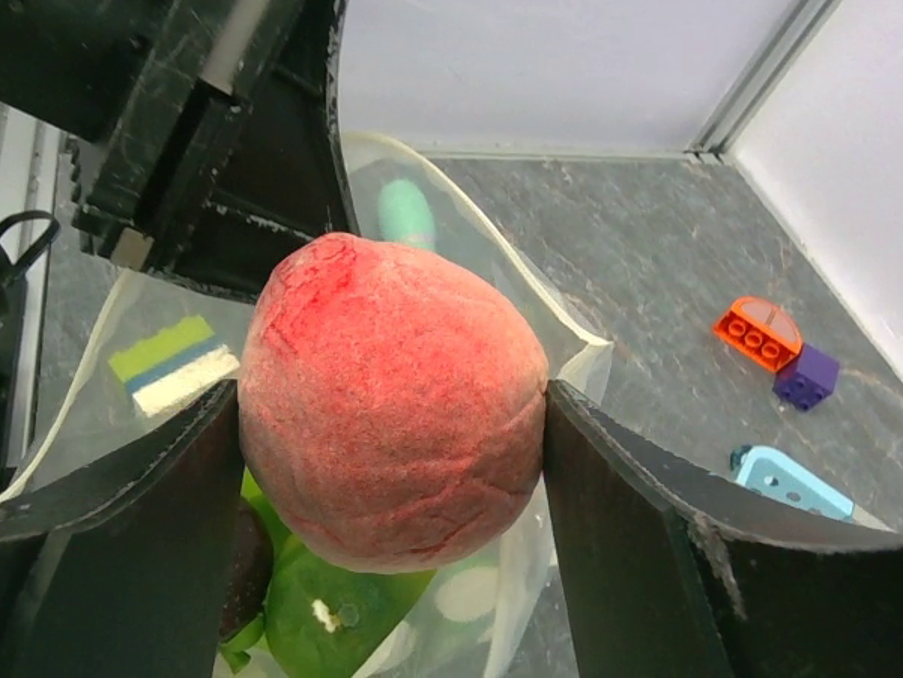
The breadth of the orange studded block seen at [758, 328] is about 6.4 centimetres.
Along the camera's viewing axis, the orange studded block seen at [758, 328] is 53.8 centimetres out.
